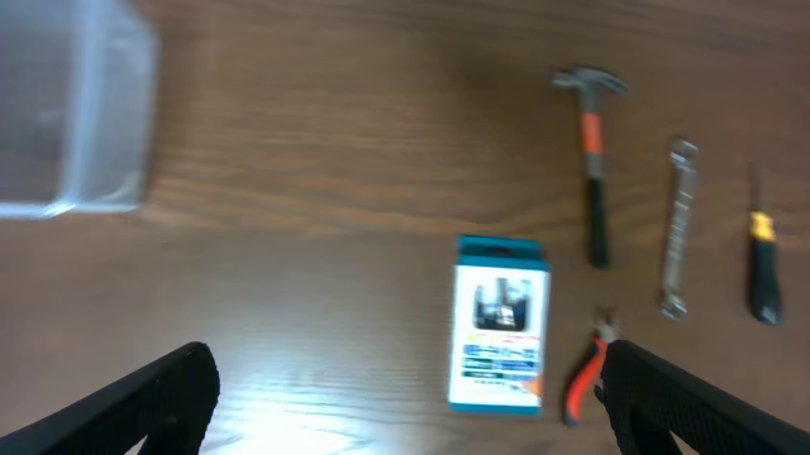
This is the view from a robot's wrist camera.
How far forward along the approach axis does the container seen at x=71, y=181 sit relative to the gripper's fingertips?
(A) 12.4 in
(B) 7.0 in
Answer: (B) 7.0 in
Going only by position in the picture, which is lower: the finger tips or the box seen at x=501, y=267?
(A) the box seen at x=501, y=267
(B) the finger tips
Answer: (B) the finger tips
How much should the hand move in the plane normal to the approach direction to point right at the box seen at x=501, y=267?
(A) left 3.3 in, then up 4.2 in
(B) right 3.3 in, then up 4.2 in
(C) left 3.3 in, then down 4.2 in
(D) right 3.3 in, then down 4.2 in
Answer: (D) right 3.3 in, then down 4.2 in
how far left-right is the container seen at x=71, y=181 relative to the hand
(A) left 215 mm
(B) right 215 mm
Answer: (A) left 215 mm
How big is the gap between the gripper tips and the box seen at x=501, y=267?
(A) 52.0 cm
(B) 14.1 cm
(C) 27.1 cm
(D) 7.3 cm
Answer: (C) 27.1 cm
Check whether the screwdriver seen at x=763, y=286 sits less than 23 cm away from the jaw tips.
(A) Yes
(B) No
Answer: (B) No
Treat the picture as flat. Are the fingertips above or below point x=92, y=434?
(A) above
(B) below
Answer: (A) above
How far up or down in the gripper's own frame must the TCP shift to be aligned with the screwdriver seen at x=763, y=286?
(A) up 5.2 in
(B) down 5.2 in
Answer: (B) down 5.2 in
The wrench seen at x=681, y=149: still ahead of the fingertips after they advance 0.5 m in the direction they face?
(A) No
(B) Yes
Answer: (A) No
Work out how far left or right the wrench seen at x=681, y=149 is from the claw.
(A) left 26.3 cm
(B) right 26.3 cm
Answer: (B) right 26.3 cm
